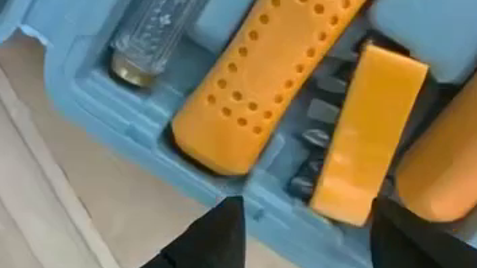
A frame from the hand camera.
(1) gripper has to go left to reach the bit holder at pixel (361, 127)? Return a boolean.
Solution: False
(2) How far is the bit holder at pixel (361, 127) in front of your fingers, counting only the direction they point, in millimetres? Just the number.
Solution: 13
